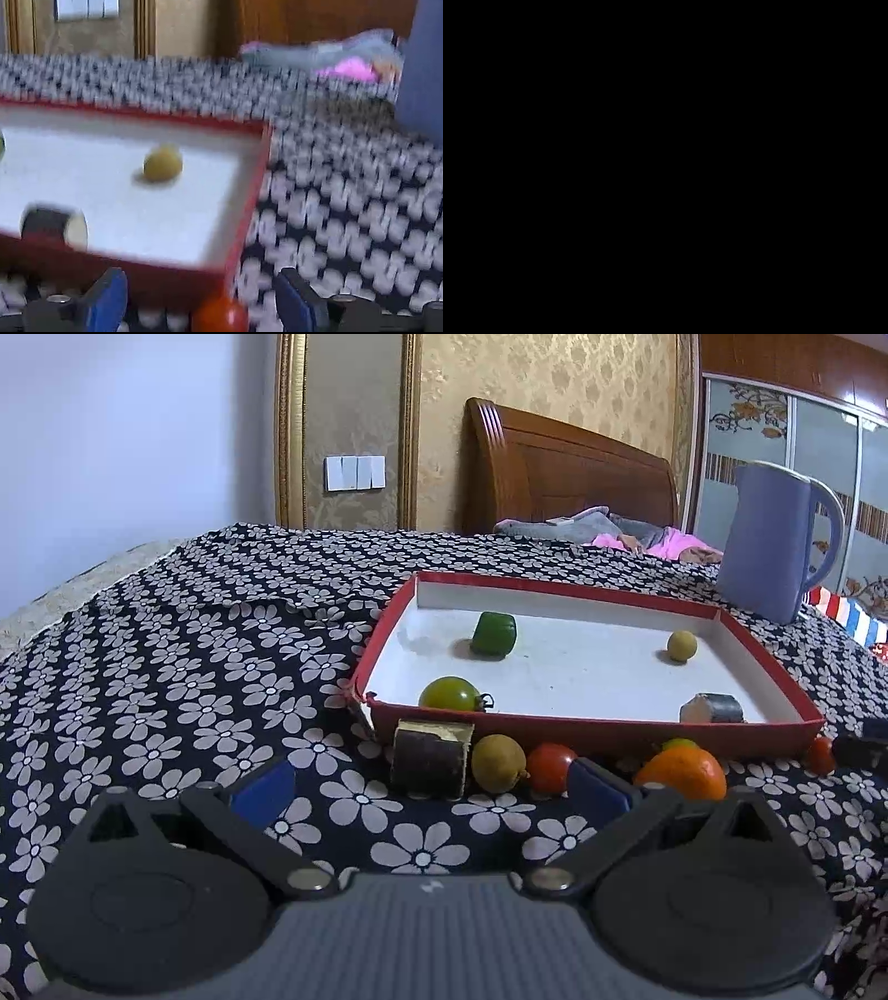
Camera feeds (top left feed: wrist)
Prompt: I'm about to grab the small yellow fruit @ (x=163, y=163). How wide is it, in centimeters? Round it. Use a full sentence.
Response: To fit around the small yellow fruit @ (x=163, y=163), the fingers should spread 3 centimeters.

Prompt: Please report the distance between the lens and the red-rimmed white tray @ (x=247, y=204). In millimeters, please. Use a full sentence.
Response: In camera coordinates, the red-rimmed white tray @ (x=247, y=204) has a depth of 251 millimeters.

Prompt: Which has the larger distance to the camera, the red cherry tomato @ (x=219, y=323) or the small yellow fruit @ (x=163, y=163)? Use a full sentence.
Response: Out of the red cherry tomato @ (x=219, y=323) and the small yellow fruit @ (x=163, y=163), the one further from the camera is the small yellow fruit.

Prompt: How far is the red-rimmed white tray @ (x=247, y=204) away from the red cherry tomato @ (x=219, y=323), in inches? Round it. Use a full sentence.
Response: The real-world distance between the red-rimmed white tray @ (x=247, y=204) and the red cherry tomato @ (x=219, y=323) is approximately 3 inches.

